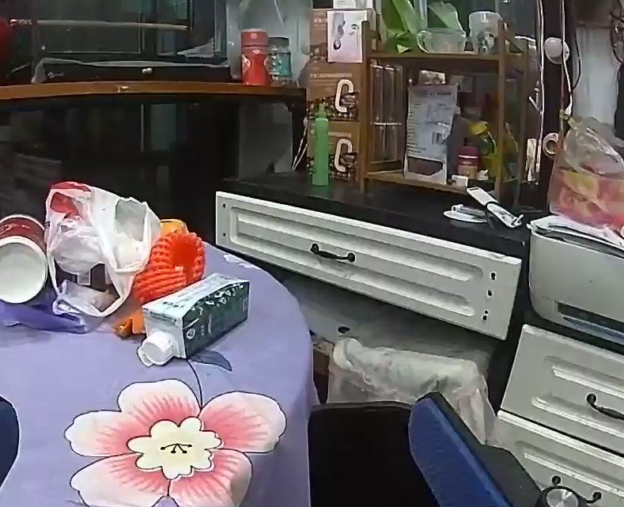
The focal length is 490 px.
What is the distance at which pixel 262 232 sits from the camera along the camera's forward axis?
115.9 cm

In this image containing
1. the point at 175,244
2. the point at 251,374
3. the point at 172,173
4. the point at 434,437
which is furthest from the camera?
the point at 172,173

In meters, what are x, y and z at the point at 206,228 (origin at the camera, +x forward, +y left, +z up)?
(1.818, 0.401, 0.097)

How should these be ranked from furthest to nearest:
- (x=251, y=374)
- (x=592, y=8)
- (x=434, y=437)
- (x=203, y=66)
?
(x=203, y=66), (x=592, y=8), (x=251, y=374), (x=434, y=437)

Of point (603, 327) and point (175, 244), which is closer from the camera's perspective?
point (175, 244)

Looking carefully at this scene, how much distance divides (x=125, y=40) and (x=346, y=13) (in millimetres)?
585

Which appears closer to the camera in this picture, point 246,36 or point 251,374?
point 251,374

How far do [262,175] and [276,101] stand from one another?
0.300 meters

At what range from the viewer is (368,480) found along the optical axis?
682mm

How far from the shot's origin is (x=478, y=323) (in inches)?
33.29

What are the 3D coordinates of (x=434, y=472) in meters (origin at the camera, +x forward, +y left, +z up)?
(0.106, -0.031, -0.051)

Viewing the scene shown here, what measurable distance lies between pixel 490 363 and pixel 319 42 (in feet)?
3.003

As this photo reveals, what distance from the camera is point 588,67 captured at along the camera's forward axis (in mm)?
950

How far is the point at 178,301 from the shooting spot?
1.393ft

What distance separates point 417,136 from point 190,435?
937 mm

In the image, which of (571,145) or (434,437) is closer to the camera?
(434,437)

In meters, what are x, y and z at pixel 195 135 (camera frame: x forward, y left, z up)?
(1.761, 0.429, 0.448)

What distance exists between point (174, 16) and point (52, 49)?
0.735 metres

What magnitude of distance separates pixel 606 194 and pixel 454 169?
41.0cm

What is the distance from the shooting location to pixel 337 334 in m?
1.136

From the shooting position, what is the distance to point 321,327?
3.829ft

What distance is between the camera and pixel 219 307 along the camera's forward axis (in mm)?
453

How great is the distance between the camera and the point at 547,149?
1.005 meters
